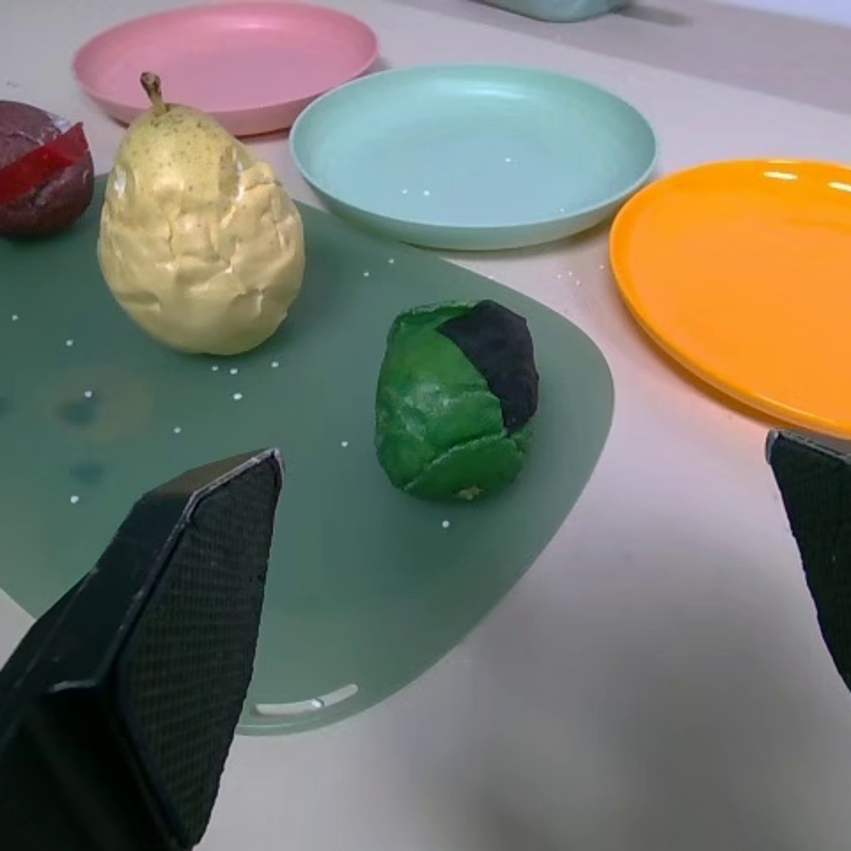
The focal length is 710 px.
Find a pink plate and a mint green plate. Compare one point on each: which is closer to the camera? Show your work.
Pink plate: pixel (279, 66), depth ≈ 47.8 cm
Mint green plate: pixel (43, 403), depth ≈ 25.2 cm
Comparison: 25.2 < 47.8
Answer: mint green plate
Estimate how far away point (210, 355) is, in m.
0.269
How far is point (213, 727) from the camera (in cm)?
7.3
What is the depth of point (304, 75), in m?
0.467
